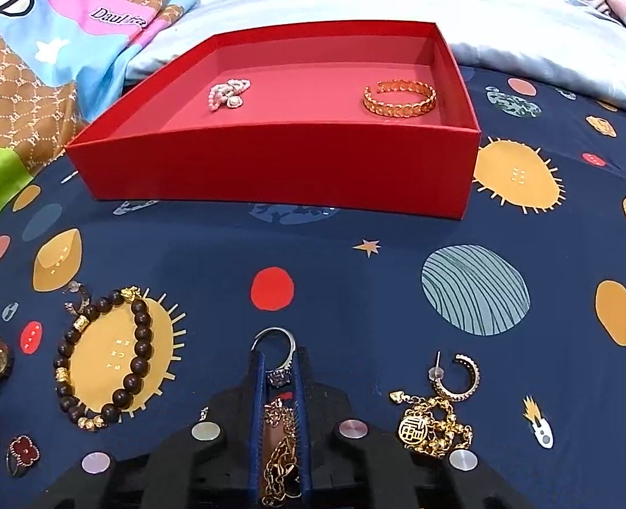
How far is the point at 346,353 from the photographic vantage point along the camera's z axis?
0.130 meters

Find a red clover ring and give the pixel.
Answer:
[20,454]

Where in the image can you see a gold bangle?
(400,98)

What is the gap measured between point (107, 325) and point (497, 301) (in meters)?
0.180

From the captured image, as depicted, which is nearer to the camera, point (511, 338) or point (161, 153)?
point (511, 338)

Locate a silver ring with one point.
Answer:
[273, 348]

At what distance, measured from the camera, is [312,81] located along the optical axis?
0.306 meters

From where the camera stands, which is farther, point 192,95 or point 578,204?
point 192,95

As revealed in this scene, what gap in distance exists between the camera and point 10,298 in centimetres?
17.0

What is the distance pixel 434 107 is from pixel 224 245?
0.189m

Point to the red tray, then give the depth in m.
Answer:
[277, 170], 0.170 m

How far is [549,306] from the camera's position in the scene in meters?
0.130

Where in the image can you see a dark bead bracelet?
(109, 354)

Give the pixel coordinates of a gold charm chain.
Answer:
(432, 423)

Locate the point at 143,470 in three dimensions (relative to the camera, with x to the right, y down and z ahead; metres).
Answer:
(-0.036, 0.046, 0.060)

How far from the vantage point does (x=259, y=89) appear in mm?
308

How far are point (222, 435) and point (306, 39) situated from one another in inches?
14.52

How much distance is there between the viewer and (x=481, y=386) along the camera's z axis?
0.374 ft

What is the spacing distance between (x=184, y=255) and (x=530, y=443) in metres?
0.177

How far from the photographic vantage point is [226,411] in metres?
0.083

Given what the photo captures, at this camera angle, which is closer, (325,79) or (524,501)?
(524,501)

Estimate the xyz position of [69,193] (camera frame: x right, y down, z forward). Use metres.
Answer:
(-0.201, -0.054, 0.243)

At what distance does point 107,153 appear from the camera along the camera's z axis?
0.599 ft
